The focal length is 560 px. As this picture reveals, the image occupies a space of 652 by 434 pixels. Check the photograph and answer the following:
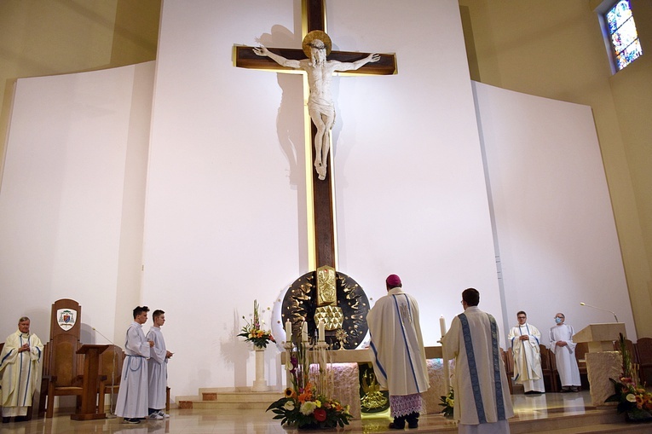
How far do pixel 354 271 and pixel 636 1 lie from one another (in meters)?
7.14

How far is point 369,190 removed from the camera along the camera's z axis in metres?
8.63

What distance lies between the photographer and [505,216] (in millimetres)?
9391

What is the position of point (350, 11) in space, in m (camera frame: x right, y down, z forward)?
(0.42, -3.51, 9.48)

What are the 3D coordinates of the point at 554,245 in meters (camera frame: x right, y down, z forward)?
(3.88, 0.49, 9.43)

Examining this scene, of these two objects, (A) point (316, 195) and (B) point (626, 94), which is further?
(B) point (626, 94)

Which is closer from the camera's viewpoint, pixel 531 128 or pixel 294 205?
pixel 294 205

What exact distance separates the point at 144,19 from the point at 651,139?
923 centimetres

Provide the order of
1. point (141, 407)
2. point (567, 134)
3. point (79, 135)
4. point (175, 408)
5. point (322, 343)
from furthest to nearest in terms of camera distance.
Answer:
point (567, 134) > point (79, 135) > point (175, 408) > point (141, 407) > point (322, 343)

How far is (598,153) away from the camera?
10117 millimetres

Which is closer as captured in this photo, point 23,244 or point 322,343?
point 322,343

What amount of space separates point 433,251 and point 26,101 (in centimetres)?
660

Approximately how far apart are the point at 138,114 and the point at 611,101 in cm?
836

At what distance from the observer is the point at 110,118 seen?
8.75 meters

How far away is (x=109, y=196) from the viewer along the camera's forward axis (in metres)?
8.38

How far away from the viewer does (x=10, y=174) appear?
8.11m

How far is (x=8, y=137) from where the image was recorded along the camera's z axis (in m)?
8.23

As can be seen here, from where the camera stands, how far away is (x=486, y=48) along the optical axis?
10.9 m

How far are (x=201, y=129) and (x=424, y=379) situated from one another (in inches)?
211

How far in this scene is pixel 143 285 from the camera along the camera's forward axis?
7613 mm

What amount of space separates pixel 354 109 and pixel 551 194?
12.4 ft

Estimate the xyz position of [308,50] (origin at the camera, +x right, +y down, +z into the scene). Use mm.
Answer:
(-268, -2488, 8312)

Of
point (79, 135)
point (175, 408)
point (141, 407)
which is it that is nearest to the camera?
point (141, 407)
